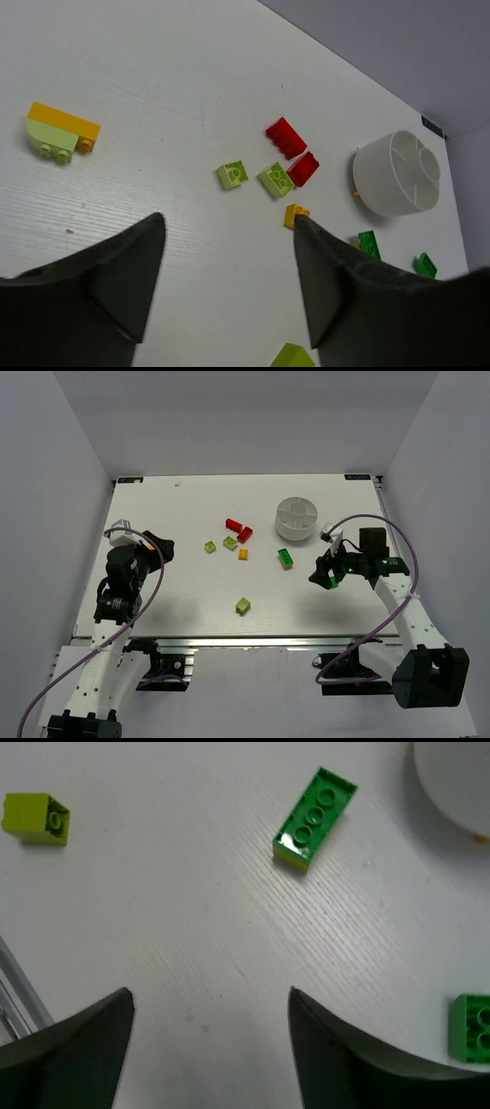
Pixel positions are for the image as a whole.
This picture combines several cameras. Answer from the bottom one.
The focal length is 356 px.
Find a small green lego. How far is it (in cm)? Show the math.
Location: (482, 1027)
Edge pixels: (482, 995), (482, 1065)
Size in pixels = 1065 - 995 = 70 px
Real size ~ 4.7 cm
Depth = focal length * real size / size in pixels = 356 * 4.7 / 70 = 23.9 cm
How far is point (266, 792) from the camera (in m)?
0.288
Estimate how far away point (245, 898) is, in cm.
28.6
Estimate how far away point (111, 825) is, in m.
0.307
